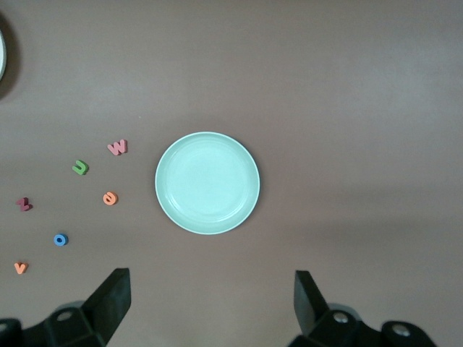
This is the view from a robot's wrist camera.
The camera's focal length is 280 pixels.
Input: Fingertips: closer than 20 centimeters to the blue plate seen at 206,180? Write 1 for yes and 0 for no.
Output: 0
